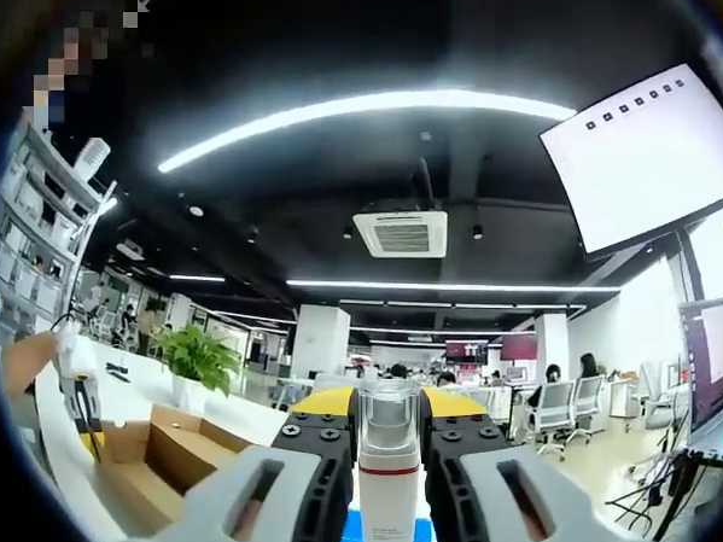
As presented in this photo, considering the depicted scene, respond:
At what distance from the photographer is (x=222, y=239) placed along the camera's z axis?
3.695 metres

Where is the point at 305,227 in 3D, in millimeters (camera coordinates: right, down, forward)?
(-734, -571, 3271)

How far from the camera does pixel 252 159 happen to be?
2.305 meters

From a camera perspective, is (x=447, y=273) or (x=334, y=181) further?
(x=447, y=273)

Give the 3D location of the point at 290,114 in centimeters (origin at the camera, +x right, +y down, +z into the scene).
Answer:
(-55.3, -116.6, 158.7)

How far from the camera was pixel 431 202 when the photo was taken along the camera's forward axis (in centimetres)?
243.0

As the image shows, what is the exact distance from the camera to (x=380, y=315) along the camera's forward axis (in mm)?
5475

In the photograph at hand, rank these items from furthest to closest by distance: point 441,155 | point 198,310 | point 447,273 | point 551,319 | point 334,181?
point 198,310, point 551,319, point 447,273, point 334,181, point 441,155

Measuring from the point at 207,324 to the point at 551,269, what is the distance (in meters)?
7.354

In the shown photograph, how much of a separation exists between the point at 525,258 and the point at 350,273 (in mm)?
2839

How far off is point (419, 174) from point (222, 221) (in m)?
2.775

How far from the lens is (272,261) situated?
13.646ft

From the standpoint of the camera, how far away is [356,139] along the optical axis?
81.08 inches

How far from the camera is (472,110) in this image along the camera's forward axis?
1.630m

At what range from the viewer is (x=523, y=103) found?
1171mm

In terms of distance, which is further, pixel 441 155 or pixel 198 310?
pixel 198 310

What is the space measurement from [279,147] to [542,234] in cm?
333.1

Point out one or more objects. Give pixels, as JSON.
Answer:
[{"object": "white bottle", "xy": [388, 488]}]
